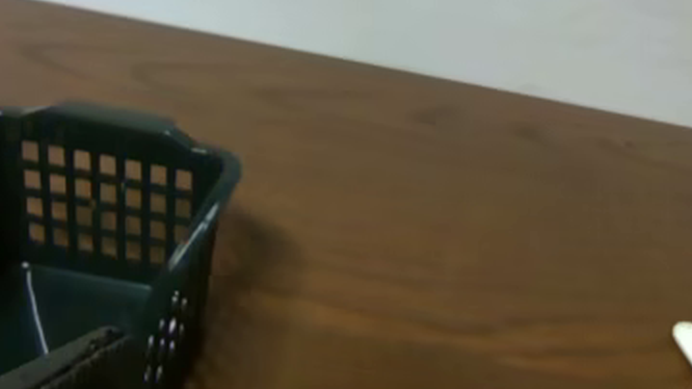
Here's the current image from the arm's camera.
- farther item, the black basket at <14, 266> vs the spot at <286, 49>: spot at <286, 49>
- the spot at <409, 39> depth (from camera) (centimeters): 58
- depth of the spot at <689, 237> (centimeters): 43
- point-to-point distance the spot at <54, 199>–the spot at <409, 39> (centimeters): 36
